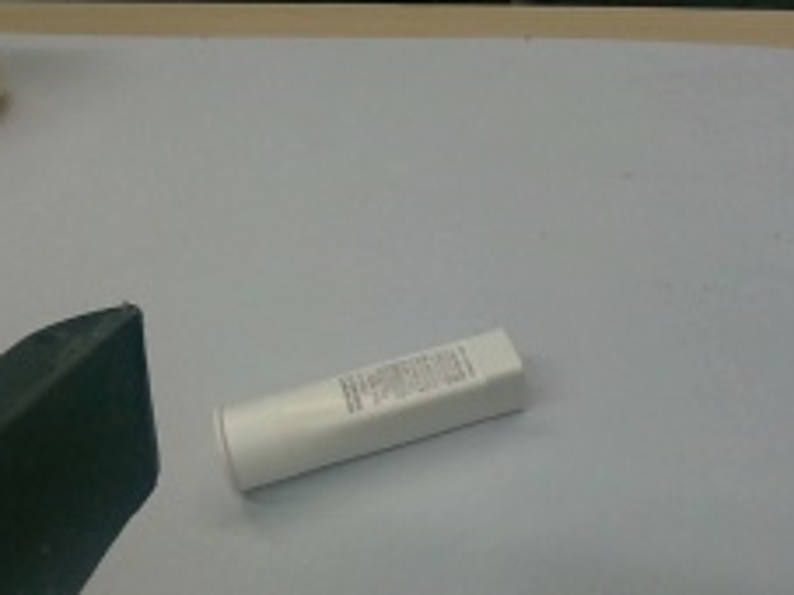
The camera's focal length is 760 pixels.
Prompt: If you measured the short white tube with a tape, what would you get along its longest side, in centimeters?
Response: 9 cm

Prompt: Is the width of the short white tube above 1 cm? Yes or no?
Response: yes

